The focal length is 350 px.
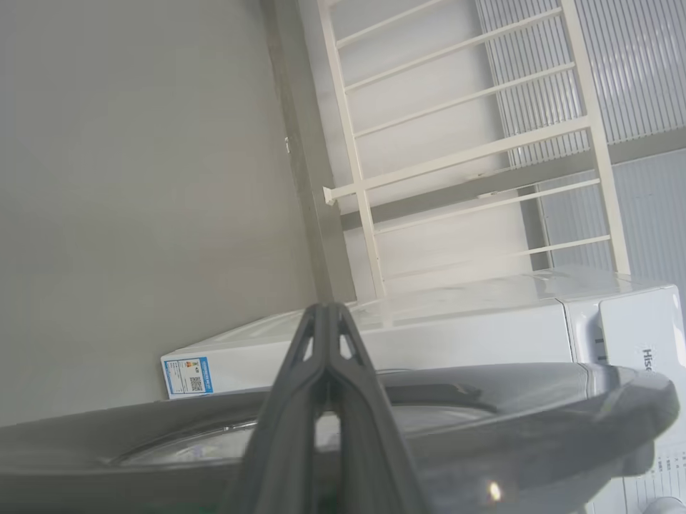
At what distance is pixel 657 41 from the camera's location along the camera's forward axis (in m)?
0.84

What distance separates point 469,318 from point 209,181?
0.64 meters

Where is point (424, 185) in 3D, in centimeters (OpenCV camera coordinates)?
(24.4, -21.3, 104.7)

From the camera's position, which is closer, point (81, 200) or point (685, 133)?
point (81, 200)

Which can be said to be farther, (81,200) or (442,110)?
(442,110)

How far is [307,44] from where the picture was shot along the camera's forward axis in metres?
1.18

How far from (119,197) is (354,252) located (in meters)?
0.71

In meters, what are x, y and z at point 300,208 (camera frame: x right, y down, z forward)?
(-0.136, -0.157, 1.135)

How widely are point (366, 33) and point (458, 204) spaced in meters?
0.60

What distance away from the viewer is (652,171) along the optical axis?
885 mm

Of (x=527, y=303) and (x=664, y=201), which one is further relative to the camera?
(x=664, y=201)

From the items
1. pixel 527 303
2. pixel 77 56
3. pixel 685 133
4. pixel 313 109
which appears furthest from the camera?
pixel 313 109

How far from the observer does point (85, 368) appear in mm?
504

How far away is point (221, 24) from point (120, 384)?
931 millimetres

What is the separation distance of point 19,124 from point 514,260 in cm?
109.9

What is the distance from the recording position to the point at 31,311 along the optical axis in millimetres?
454

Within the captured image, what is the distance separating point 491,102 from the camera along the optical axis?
0.96 m

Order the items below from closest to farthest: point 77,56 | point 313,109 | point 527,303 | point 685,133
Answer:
1. point 527,303
2. point 77,56
3. point 685,133
4. point 313,109

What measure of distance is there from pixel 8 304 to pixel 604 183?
1.11 metres

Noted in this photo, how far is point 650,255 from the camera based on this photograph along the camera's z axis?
906 mm

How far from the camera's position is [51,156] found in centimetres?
50.2

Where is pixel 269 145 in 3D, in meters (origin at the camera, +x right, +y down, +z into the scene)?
(-0.219, -0.335, 1.043)

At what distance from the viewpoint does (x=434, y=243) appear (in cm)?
106.1
